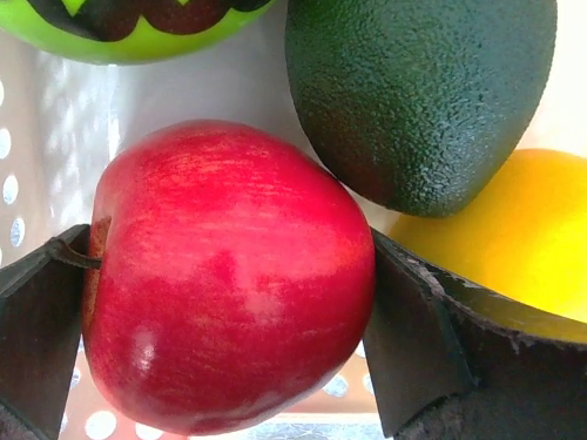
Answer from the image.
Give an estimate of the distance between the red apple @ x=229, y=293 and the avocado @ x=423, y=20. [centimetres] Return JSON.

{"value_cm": 6.6}

